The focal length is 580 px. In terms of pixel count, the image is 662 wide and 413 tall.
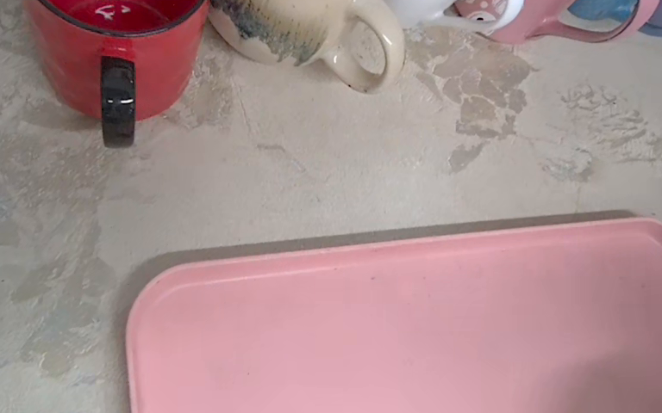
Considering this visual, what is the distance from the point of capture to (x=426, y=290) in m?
0.348

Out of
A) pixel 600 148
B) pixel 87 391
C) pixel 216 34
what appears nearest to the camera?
pixel 87 391

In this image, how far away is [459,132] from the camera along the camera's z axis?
40.1 centimetres

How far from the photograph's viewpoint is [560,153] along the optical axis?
0.425 metres

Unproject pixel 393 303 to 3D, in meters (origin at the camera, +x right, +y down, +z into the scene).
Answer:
(0.035, 0.053, 0.338)

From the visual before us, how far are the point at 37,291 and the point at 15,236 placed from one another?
29 mm

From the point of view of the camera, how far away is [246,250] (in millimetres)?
323

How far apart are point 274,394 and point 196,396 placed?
1.59 inches

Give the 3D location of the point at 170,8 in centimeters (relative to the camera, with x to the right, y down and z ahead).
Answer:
(-9.3, -10.6, 33.1)

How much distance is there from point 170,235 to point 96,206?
0.041 m

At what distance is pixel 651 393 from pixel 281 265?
25.5 centimetres

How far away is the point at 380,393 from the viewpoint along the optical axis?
0.318m

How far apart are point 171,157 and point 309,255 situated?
0.094 metres

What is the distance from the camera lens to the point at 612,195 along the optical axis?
1.403 feet

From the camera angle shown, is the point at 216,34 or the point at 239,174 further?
the point at 216,34

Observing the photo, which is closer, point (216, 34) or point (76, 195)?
point (76, 195)

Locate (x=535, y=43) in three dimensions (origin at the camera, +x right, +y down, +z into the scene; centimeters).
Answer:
(15.5, -11.7, 45.4)

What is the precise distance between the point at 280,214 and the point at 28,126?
5.63 inches

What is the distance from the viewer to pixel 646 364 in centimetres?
38.3

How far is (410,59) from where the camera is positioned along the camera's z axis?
408 mm

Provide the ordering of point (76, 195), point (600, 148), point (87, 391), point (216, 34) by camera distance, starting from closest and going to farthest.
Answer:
1. point (87, 391)
2. point (76, 195)
3. point (216, 34)
4. point (600, 148)

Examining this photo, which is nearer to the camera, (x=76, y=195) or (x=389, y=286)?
(x=76, y=195)

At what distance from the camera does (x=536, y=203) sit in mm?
403
